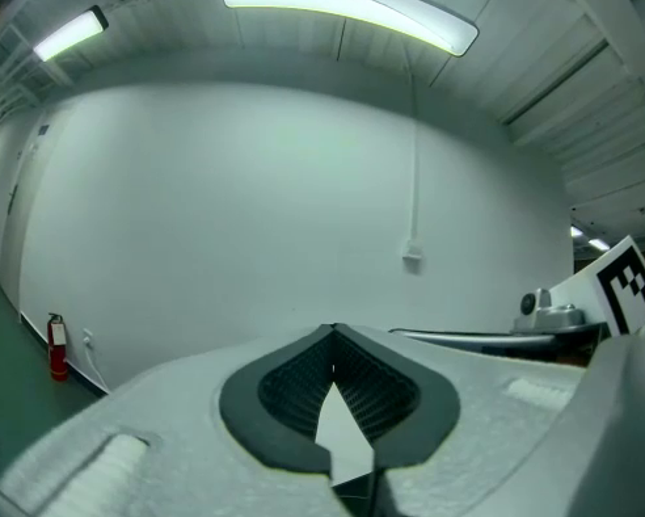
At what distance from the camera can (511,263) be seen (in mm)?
1007

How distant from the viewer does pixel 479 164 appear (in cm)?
100.5

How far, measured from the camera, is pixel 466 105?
3.353ft

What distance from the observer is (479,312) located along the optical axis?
0.971 meters

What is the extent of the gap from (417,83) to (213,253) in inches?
67.29

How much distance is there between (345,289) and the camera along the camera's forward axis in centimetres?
91.2

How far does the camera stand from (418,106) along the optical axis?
980mm

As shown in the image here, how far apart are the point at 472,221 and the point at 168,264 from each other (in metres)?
1.677

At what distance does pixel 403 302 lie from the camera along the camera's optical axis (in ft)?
3.051

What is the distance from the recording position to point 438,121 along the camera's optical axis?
0.989 metres

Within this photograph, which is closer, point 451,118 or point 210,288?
point 210,288

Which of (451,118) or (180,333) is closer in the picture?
(180,333)

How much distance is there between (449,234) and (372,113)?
2.756 ft

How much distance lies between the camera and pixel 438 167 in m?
0.974

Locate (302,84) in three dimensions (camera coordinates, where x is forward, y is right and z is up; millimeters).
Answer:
(928, -145, 1044)

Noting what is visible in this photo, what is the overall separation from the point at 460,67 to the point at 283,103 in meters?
1.219

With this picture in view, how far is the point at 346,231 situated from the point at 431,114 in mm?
1024

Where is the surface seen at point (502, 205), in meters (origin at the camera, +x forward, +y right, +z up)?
(1.012, 1.234, 0.327)

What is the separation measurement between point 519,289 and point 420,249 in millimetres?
927

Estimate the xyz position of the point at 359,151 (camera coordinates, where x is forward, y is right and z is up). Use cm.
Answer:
(93.9, 19.5, 56.7)
